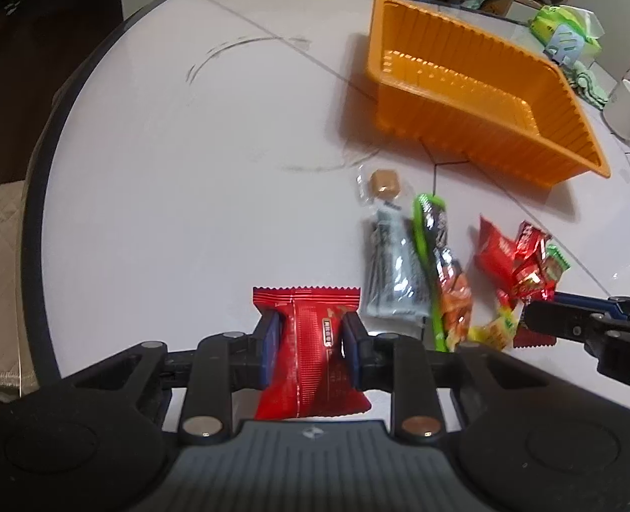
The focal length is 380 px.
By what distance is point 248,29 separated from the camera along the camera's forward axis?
39.3 cm

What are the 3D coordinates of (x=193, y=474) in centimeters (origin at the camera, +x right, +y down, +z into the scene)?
(-1.9, 3.5, 4.9)

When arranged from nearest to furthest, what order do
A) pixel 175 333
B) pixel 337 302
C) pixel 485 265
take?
pixel 337 302 < pixel 175 333 < pixel 485 265

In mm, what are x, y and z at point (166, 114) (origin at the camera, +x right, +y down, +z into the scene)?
(-135, -127, 303)

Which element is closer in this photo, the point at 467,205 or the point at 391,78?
the point at 391,78

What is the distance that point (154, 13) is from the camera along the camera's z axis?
38.9 cm

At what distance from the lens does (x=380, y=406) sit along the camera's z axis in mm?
221

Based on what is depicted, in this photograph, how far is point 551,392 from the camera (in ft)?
0.210

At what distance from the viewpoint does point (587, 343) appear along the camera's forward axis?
14.9 cm

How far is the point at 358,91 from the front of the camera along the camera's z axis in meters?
0.364

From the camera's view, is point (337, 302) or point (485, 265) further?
point (485, 265)

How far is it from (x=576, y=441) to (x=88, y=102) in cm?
41.0

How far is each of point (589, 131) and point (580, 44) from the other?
307 mm

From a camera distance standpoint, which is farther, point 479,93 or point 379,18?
point 479,93

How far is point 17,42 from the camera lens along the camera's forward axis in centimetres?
135.2

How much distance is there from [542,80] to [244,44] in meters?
0.396

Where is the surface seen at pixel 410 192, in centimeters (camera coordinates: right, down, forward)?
(8.2, -5.3, 31.0)

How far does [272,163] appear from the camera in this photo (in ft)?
0.974

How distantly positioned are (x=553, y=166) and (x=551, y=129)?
10.3cm

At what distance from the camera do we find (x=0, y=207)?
21.65 inches

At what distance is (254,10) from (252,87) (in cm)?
18.3

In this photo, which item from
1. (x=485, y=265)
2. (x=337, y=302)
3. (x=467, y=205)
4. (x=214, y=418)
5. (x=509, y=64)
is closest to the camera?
(x=214, y=418)

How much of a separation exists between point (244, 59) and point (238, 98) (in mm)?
72
